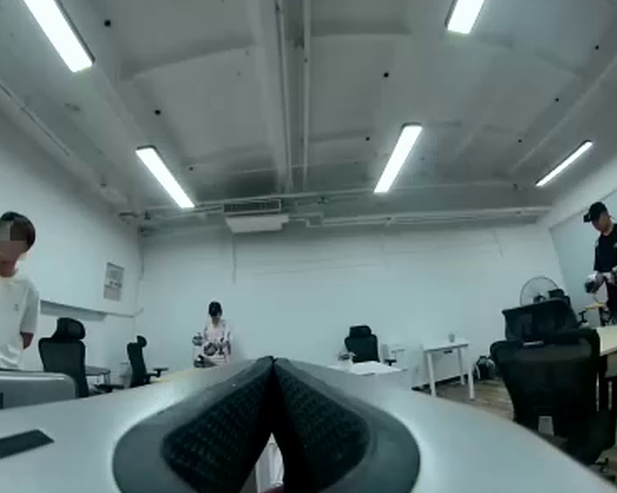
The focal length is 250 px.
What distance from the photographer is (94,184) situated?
2716 millimetres

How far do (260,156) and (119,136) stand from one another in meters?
1.955

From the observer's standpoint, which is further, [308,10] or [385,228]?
[385,228]

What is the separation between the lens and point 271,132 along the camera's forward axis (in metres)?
2.998

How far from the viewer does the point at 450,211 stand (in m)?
4.282

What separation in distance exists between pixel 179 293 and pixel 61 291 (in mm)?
2059

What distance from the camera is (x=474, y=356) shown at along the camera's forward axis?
399.1 centimetres

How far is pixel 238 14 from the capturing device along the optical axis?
1.667 m

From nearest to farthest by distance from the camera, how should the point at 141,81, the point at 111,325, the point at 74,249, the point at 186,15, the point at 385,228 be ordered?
the point at 186,15 < the point at 141,81 < the point at 74,249 < the point at 111,325 < the point at 385,228

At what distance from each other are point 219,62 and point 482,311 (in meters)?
5.549

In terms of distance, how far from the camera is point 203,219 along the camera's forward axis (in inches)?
185.23

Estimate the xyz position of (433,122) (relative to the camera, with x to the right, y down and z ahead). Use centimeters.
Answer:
(192.6, -184.0, 344.8)

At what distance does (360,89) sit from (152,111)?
8.187 feet

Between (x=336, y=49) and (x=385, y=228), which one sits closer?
(x=336, y=49)

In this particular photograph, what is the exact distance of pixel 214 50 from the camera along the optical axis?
6.225 ft

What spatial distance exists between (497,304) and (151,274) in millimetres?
6654

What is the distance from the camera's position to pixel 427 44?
88.53 inches

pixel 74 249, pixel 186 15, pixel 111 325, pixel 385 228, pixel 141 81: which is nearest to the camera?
pixel 186 15

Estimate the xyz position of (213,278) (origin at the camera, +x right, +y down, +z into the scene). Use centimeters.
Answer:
(-172.2, 58.7, 436.3)

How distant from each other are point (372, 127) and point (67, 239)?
458.7cm

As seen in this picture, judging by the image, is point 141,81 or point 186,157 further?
point 186,157

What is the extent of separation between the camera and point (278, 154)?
11.181 feet

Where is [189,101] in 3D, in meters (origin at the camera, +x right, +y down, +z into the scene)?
(-1.310, -1.658, 2.420)
